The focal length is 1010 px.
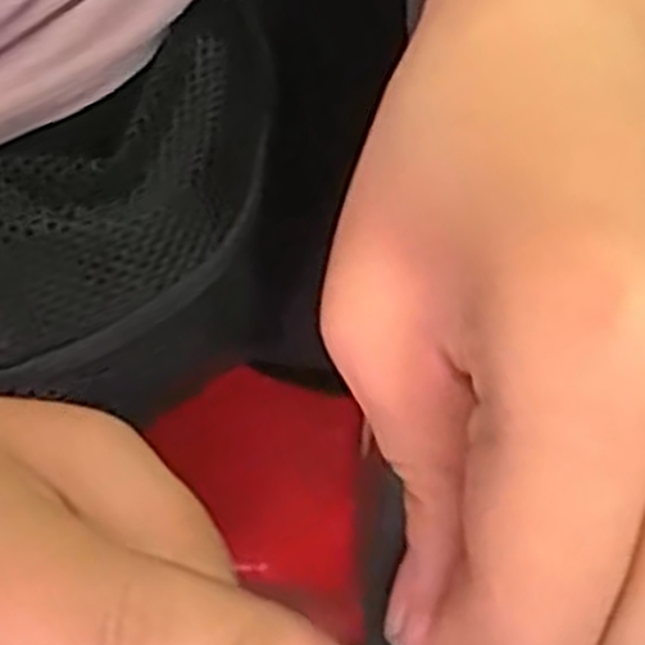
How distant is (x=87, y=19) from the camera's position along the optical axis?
0.300m

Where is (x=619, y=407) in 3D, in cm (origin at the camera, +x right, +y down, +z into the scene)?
(3.3, 0.9, 11.1)

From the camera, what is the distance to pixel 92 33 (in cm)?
30.4

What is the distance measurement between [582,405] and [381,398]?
47mm

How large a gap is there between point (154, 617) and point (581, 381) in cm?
8.0

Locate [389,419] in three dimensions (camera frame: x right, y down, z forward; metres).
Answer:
(0.010, 0.015, 0.154)

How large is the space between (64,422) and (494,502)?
0.102 metres

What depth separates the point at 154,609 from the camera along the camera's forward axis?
0.155 m

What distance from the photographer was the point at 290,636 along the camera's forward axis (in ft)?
0.510

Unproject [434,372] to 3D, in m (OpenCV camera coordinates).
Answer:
(0.016, 0.007, 0.148)

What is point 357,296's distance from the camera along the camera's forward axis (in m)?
0.151

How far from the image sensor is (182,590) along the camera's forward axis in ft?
0.516

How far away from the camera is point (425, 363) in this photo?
148mm

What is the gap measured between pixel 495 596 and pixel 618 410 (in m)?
0.028

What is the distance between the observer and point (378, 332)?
150 mm

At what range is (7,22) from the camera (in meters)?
0.281
